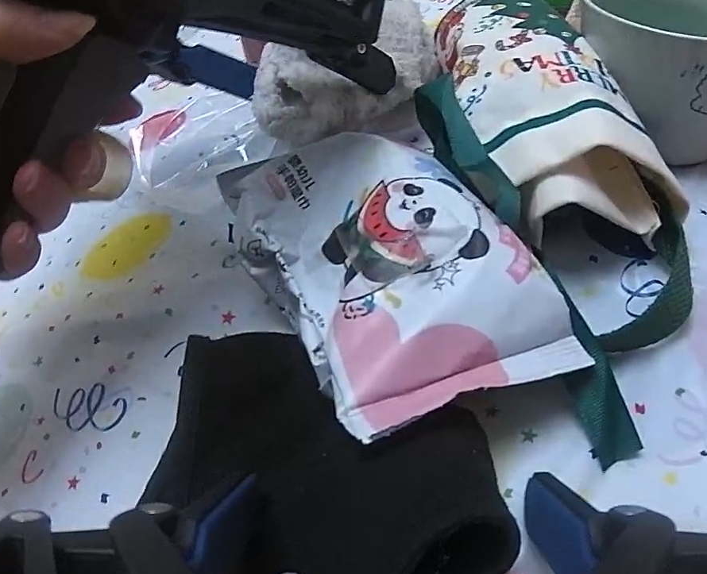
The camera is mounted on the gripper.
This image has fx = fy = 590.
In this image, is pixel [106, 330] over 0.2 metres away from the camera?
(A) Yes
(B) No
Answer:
(A)
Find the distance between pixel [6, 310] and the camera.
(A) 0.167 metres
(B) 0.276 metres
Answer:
(B)
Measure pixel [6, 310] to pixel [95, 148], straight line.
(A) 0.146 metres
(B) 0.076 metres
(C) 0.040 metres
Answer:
(A)
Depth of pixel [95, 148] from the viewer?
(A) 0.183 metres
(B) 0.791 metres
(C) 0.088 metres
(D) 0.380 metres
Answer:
(A)
